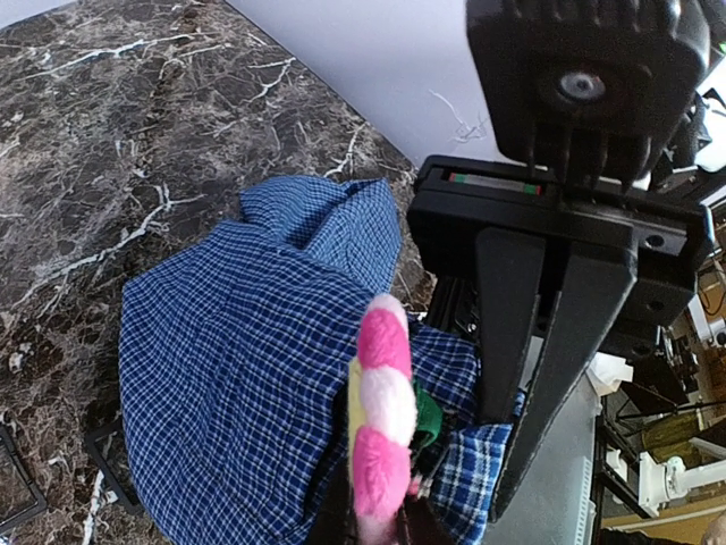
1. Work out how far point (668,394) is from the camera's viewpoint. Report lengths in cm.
273.8 cm
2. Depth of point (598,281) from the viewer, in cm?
9.1 cm
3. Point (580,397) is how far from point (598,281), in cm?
79.4 cm
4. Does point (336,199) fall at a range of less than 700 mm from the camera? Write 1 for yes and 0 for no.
1
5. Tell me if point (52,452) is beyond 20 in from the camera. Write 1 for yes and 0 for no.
0
